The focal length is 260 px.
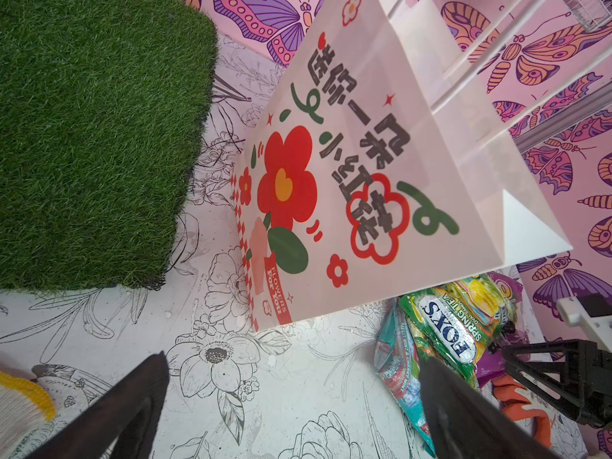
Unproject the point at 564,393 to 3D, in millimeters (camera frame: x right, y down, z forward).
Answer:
(302, 179, 319)

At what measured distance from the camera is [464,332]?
37.7 centimetres

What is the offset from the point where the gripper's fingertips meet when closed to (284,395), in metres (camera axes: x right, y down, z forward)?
(-0.021, 0.130, 0.202)

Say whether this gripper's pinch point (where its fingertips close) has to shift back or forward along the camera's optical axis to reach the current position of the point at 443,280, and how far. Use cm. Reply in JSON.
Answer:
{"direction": "forward", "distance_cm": 3.4}

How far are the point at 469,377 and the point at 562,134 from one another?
0.759 m

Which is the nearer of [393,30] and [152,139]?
[393,30]

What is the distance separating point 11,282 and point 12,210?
0.213 ft

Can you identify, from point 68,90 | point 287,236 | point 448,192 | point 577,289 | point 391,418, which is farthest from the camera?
point 577,289

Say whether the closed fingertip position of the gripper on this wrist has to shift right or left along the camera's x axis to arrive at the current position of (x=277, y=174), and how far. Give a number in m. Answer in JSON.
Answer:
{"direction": "left", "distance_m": 0.025}

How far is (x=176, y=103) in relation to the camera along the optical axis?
360 mm

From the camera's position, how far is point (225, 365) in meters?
0.279

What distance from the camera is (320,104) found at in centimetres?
20.0

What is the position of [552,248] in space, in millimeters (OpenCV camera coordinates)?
(146, 10, 160)

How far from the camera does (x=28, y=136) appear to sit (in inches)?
9.92

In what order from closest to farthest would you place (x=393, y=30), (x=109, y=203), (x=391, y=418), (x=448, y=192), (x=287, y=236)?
1. (x=448, y=192)
2. (x=393, y=30)
3. (x=287, y=236)
4. (x=109, y=203)
5. (x=391, y=418)

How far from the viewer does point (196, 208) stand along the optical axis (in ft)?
1.076

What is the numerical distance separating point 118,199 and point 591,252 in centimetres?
98.3

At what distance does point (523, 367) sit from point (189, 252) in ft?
1.468

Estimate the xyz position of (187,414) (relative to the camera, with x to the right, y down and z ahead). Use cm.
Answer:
(-11.5, 16.8, 24.7)

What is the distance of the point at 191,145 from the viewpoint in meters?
0.348

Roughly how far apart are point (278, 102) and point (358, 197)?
0.141 metres

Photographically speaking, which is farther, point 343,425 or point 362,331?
point 362,331

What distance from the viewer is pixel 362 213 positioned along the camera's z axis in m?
0.167

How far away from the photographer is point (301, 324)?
0.342 m

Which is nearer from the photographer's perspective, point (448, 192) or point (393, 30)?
point (448, 192)

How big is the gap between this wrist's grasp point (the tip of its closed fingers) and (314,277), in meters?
0.110

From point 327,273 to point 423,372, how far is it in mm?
97
